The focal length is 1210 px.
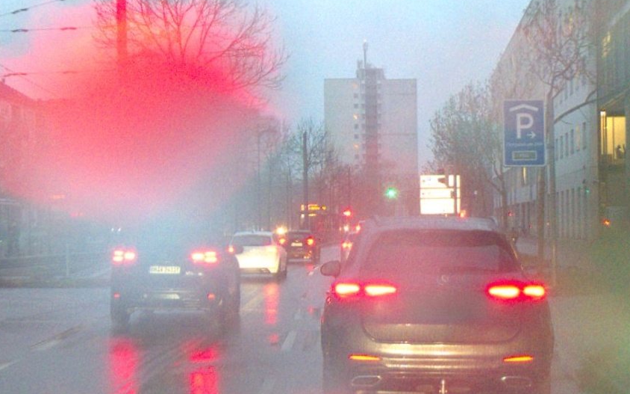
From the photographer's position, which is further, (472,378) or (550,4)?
(550,4)

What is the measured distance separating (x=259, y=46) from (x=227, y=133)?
1460cm

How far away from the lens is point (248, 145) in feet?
195

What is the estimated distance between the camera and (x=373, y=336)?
343 inches

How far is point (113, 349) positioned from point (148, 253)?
1.53 meters

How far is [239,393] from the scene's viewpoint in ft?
28.5

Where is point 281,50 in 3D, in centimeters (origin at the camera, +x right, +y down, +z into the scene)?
(-118, -509, 4450)

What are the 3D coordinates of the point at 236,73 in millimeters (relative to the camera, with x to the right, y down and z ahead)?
(-2722, -4098, 42632)

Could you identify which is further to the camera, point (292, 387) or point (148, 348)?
point (148, 348)

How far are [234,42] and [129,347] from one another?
29009mm

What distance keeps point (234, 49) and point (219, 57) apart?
1.03 meters

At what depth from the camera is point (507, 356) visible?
8.67m

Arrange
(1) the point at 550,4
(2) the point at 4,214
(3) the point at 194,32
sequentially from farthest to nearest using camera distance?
(2) the point at 4,214 > (3) the point at 194,32 > (1) the point at 550,4

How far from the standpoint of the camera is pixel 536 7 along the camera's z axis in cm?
3223

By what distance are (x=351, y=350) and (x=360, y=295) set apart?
38cm

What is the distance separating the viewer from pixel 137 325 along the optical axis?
18980mm

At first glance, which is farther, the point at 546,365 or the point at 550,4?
the point at 550,4

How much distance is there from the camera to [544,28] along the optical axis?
3219 centimetres

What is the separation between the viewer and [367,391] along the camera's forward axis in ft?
28.6

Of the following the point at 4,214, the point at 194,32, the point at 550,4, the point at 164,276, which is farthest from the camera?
the point at 4,214

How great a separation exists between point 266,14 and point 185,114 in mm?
4827

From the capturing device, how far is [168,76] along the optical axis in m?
43.7

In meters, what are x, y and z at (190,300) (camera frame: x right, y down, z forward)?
(-1.92, 1.54, 18.99)
